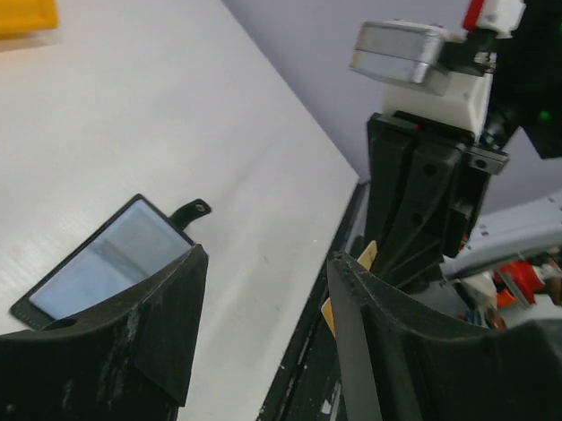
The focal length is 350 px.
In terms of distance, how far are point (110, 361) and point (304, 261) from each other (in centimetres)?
45.8

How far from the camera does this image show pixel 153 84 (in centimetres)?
45.9

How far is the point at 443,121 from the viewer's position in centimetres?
19.4

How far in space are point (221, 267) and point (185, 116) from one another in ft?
0.695

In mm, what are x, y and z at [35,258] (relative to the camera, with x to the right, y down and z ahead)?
(-198, 39, 280)

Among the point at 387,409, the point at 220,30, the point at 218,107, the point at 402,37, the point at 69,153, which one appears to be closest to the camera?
the point at 387,409

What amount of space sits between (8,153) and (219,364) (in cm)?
27.2

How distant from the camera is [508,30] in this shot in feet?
0.526

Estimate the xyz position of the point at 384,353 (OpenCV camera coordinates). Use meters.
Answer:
(0.021, 0.029, 0.070)

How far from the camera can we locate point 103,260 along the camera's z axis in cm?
31.3

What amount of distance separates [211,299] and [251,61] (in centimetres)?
47.4

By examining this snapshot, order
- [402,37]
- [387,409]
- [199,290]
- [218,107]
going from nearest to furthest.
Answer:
1. [387,409]
2. [199,290]
3. [402,37]
4. [218,107]

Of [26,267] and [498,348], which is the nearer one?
[498,348]

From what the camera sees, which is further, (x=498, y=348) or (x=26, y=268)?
(x=26, y=268)

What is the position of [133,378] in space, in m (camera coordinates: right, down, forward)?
(-0.033, 0.037, 0.077)

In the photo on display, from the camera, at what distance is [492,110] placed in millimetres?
235

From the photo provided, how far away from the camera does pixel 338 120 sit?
760mm

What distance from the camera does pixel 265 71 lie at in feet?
2.256

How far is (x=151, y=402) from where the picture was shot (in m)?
0.087

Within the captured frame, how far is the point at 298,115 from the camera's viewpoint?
2.310ft

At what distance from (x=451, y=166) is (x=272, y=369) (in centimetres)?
31.0

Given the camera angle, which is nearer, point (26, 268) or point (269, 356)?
point (26, 268)

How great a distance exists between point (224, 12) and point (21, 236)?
0.573 meters
